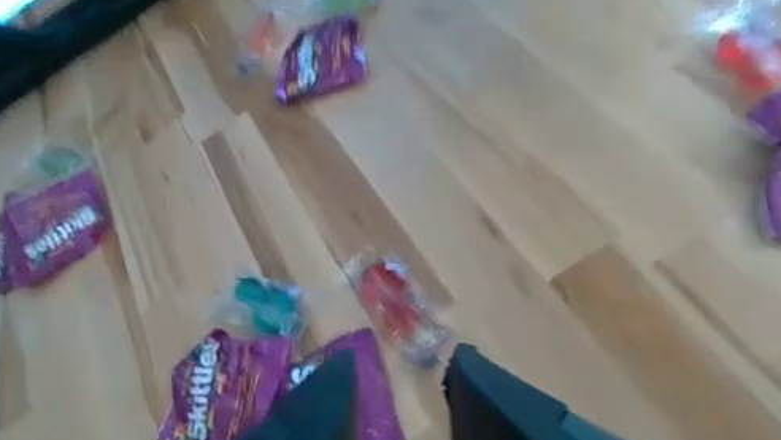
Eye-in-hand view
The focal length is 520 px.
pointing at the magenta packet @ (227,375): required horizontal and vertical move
left: 8 cm; down: 10 cm

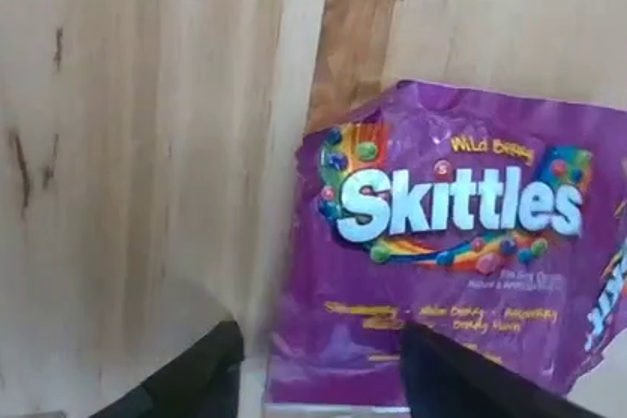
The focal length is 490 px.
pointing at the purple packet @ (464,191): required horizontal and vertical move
right: 3 cm; up: 4 cm

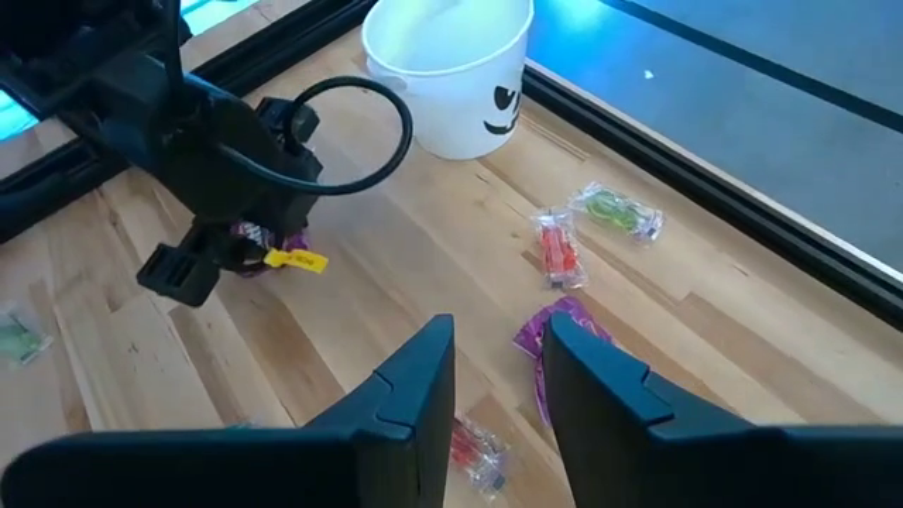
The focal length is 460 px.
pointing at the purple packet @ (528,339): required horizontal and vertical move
right: 4 cm; down: 13 cm

